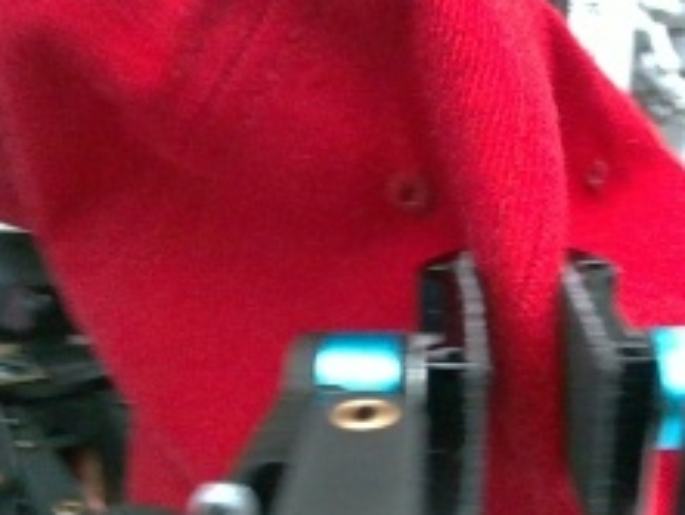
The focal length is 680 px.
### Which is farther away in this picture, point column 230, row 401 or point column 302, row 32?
Point column 230, row 401

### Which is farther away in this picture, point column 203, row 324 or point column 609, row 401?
Point column 203, row 324

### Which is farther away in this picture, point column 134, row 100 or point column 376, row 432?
Point column 134, row 100

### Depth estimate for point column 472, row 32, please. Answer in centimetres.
Approx. 10.8cm

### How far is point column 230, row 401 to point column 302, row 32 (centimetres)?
Approx. 8.2cm

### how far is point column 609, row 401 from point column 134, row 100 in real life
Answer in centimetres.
Approx. 10.8cm

